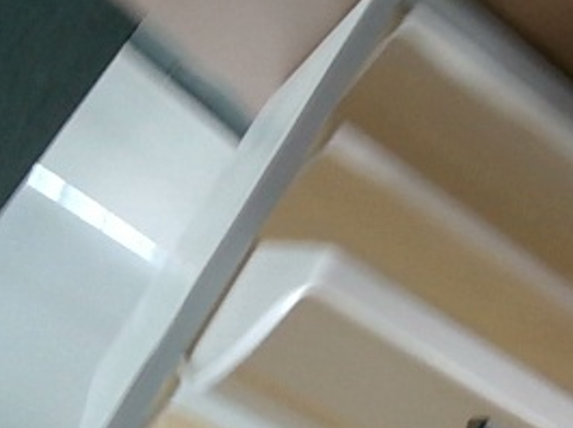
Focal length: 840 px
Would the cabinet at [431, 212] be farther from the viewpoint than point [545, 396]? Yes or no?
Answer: Yes.
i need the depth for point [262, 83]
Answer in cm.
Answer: Roughly 75.5 centimetres.
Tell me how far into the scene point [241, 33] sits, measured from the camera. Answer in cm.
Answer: Roughly 66.6 centimetres.
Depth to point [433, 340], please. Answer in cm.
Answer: Roughly 24.9 centimetres.
